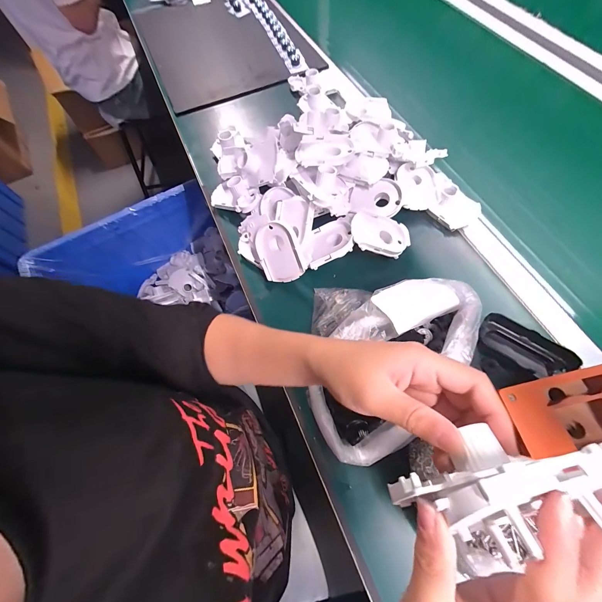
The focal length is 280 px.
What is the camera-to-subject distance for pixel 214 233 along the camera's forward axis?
83.5 cm

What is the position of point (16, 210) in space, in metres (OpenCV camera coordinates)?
(-1.204, -0.381, 1.204)

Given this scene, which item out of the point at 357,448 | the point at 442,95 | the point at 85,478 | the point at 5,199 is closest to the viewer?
the point at 85,478

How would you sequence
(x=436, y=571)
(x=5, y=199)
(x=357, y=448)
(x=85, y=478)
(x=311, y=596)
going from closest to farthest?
(x=436, y=571) → (x=85, y=478) → (x=357, y=448) → (x=311, y=596) → (x=5, y=199)

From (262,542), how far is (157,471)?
0.169m

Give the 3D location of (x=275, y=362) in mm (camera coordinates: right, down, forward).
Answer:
(-24, 58, 265)

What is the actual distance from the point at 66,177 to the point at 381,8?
71.16 inches

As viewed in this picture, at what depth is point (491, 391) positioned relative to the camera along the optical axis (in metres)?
0.165

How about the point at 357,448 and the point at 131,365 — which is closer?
the point at 131,365

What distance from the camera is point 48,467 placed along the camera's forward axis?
15.7 centimetres

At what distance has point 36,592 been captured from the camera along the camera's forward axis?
13.7 centimetres

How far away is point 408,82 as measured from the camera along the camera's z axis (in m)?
1.351

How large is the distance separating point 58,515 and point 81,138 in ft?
6.099

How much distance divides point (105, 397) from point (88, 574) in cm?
9.1

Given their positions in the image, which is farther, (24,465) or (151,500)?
(151,500)

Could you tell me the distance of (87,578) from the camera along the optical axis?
0.492 ft

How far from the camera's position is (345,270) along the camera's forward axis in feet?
1.405

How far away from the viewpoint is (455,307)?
1.045ft

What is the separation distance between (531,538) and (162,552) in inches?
7.85

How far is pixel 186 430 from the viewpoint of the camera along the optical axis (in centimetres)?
21.7

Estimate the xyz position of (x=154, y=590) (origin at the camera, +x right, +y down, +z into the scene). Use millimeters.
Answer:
(-85, 168, 165)

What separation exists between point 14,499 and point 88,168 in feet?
6.327

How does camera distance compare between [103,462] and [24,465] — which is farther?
[103,462]
